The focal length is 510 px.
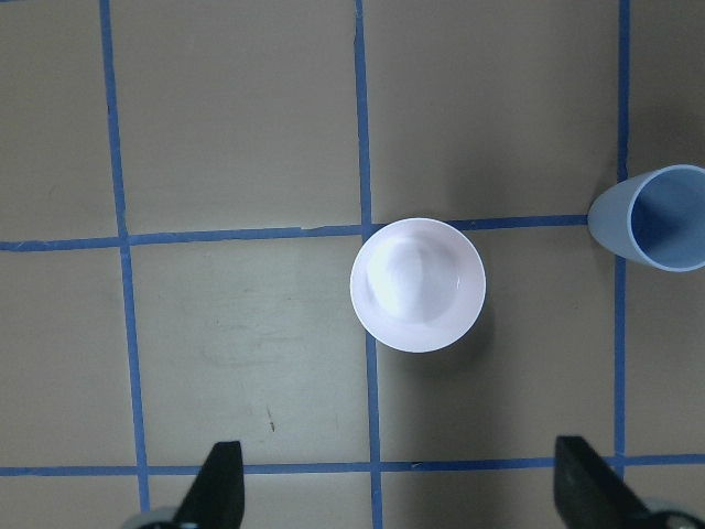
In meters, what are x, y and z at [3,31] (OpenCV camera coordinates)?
(-0.339, -0.227, 0.488)

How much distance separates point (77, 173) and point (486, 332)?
0.427 m

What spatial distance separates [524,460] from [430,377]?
125 mm

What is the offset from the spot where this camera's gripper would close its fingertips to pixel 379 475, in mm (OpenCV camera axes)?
(12, 152, 353)

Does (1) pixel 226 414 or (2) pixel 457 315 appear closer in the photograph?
(2) pixel 457 315

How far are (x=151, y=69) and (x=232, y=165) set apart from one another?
11.9 cm

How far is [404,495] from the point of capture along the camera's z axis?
1.684 ft

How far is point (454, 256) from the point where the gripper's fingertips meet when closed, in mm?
330

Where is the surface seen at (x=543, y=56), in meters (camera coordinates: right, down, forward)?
(0.173, -0.192, 0.468)

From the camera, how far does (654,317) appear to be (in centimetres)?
48.7

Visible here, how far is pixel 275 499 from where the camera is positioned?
0.521 m

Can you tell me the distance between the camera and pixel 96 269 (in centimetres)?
50.7

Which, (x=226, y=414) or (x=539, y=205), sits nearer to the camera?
(x=539, y=205)

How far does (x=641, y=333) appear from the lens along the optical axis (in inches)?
19.22

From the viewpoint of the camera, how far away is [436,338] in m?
0.467

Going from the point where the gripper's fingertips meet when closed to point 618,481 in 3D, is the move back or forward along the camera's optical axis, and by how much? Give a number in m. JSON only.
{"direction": "back", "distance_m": 0.042}

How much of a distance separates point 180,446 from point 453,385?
28.3 cm

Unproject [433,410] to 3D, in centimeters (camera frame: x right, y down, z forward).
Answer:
(7.7, 14.2, 50.4)

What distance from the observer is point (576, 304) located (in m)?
0.488

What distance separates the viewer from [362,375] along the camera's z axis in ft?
1.654

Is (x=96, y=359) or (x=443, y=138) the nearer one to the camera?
(x=443, y=138)

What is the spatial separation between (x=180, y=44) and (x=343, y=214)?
222mm

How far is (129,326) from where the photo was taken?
0.511 meters

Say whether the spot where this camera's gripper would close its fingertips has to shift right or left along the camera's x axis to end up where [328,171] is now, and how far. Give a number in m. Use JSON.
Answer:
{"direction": "left", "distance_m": 0.038}

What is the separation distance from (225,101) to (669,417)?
52.4 centimetres
